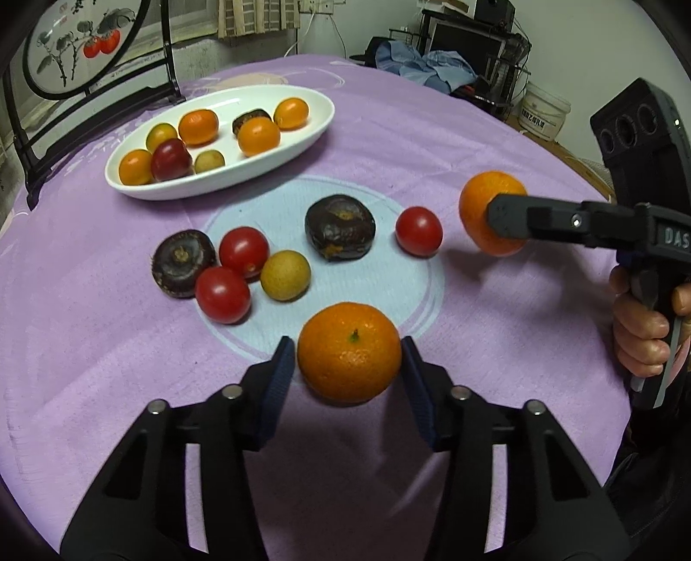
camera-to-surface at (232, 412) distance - 0.067 metres
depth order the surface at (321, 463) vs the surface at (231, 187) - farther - the surface at (231, 187)
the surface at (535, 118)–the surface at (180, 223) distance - 1.416 metres
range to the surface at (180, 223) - 0.167 metres
